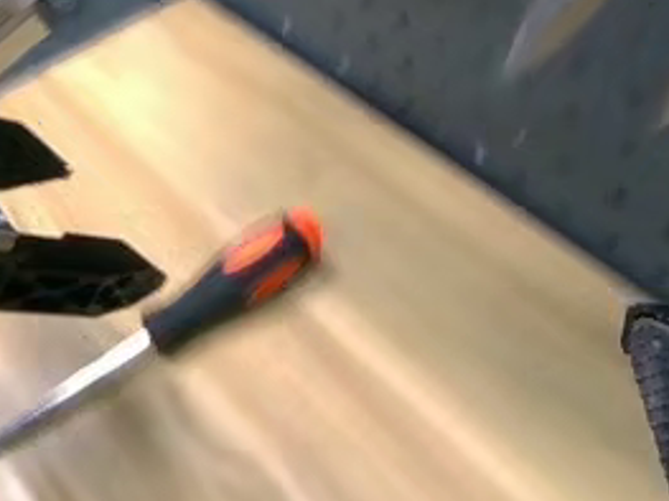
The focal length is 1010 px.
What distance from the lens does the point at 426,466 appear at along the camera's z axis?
0.363 m

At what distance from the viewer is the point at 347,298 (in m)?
0.421

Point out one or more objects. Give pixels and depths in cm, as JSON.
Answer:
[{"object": "screwdriver", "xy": [153, 336], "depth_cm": 40.5}]

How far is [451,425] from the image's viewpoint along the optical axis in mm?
374

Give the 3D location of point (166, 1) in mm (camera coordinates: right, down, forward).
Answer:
(-101, -149, 591)

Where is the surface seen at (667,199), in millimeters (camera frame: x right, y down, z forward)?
(113, -18, 365)

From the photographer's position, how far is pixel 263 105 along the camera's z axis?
0.513 meters

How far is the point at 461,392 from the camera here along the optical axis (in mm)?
384

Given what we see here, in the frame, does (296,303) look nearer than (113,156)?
Yes

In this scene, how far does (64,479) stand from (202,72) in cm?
25.1

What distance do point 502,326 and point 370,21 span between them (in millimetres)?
153

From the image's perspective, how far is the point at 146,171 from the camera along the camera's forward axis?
48.8cm

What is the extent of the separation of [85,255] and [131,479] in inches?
3.42

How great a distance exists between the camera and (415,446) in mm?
369

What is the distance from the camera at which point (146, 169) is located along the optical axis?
489 mm

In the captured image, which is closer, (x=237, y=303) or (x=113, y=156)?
(x=237, y=303)
